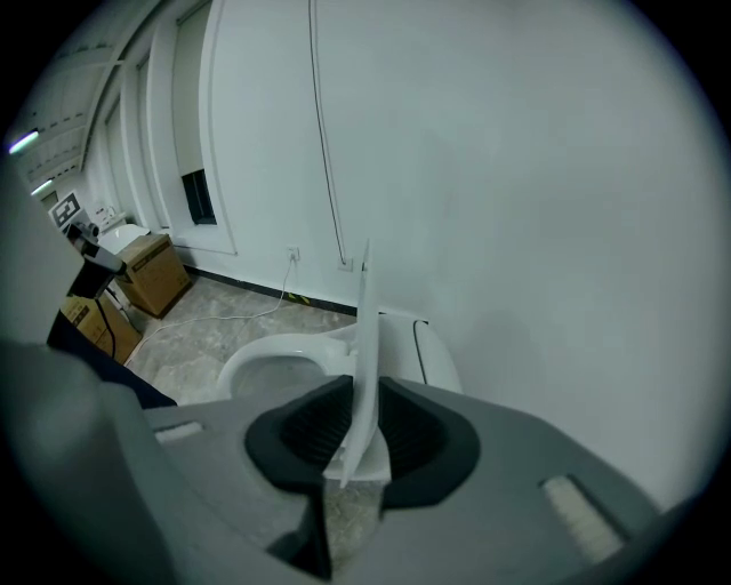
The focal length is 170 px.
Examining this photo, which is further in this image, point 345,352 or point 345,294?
point 345,294

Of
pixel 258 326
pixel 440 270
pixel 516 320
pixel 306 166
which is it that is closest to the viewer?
pixel 516 320

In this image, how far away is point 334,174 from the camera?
2.367 ft

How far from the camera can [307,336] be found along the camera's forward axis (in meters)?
0.56

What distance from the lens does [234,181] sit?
806 millimetres

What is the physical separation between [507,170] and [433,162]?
0.986ft

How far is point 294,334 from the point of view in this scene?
1.833 feet

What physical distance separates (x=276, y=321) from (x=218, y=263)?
2.696ft

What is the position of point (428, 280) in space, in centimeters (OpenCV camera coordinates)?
(37.7, -4.8, 97.6)

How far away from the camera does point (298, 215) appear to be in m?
0.89

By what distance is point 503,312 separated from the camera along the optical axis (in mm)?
440

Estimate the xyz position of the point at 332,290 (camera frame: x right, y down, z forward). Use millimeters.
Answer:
(-219, 15, 1173)

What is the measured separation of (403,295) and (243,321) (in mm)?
1151

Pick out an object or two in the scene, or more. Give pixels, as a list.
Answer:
- lid (366,320)

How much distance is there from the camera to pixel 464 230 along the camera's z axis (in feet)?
2.47

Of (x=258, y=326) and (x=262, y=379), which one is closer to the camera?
(x=262, y=379)

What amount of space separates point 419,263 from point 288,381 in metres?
0.84

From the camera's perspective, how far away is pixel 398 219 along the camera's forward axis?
0.80 meters
